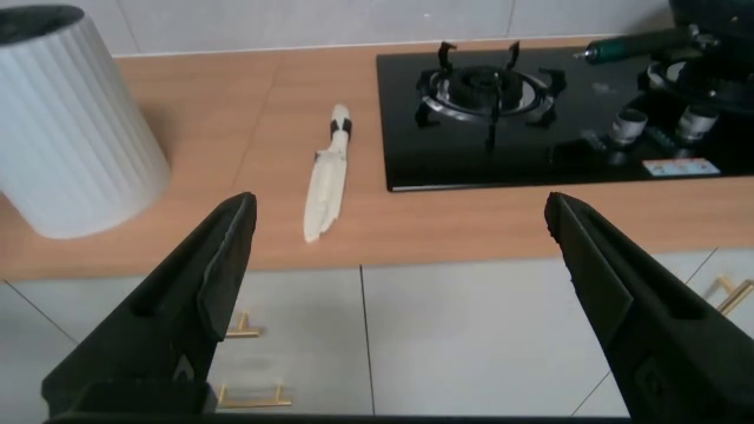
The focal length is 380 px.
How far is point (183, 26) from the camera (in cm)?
77.1
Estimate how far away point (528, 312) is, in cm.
48.1
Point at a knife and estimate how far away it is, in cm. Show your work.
Position in the image: (329, 174)
Edges: (313, 171), (345, 177)
Span in the image = √((345 - 313)² + (177 - 171)²) = 33 px
Real span ≈ 3.9 cm
Depth = focal length × real span / span in the image = 380 × 3.9 / 33 = 44.9 cm
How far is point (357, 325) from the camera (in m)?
0.497
